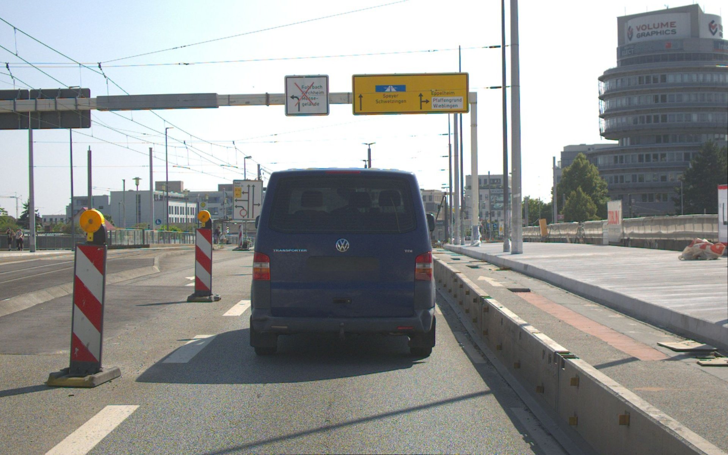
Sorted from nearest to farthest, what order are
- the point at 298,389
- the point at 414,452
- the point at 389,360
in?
1. the point at 414,452
2. the point at 298,389
3. the point at 389,360

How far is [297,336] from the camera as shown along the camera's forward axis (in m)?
12.3

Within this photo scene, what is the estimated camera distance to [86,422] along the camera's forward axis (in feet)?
30.5

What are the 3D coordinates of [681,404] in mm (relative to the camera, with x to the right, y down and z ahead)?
(2558, 1435, 10375)

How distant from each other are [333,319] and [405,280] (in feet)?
2.56

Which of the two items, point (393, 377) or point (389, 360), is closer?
point (393, 377)

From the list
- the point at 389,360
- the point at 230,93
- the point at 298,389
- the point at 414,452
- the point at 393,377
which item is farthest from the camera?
the point at 230,93

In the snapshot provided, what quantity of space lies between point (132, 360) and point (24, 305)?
637 centimetres

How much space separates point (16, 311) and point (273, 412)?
9402mm

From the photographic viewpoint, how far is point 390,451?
8.36 m

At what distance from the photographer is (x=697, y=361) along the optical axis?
558 inches

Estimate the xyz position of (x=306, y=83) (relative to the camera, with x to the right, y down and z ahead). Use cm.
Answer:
(-276, -693, 6501)

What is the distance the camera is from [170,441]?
8583mm

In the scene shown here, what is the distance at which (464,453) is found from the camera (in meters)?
8.26

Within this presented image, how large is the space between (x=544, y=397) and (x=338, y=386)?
7.56 ft

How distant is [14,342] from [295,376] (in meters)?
4.25

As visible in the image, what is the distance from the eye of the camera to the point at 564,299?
23214 millimetres

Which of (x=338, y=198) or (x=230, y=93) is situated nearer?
(x=338, y=198)

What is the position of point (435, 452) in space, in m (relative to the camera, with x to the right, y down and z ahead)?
(0.47, 1.45, 8.23)

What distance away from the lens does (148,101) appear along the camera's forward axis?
65.4 m

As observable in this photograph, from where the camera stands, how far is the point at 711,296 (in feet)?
64.7

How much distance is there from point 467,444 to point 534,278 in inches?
865

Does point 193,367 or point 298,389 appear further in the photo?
point 193,367
